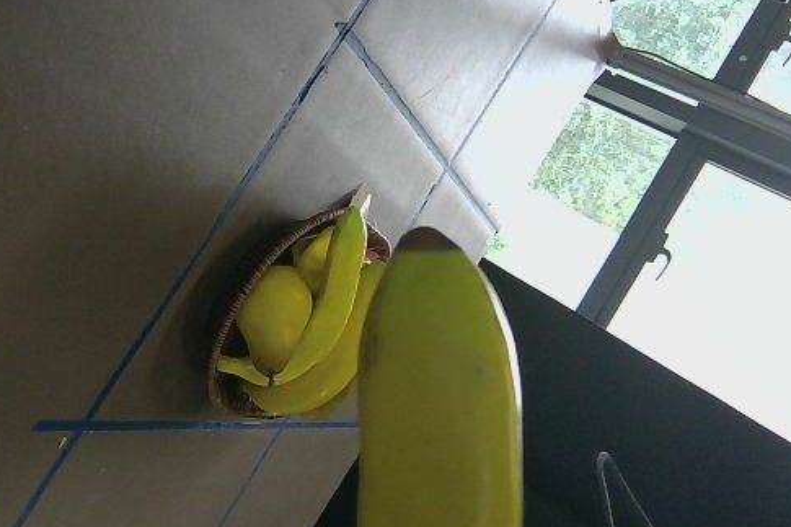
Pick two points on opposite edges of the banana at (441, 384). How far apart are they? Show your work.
Physical size ≈ 3.0 cm
Edges: (359, 384), (517, 384)
Size in the image = 517 - 359 = 158 px
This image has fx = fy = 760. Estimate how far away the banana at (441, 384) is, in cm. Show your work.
Distance = focal length × physical size / size in the image = 760 × 3.0 / 158 = 14.4 cm
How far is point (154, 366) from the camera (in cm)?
66.4
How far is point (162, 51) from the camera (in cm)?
49.5
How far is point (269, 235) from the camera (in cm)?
71.9
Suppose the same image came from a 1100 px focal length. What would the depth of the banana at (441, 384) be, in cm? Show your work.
Distance = focal length × physical size / size in the image = 1100 × 3.0 / 158 = 20.9 cm
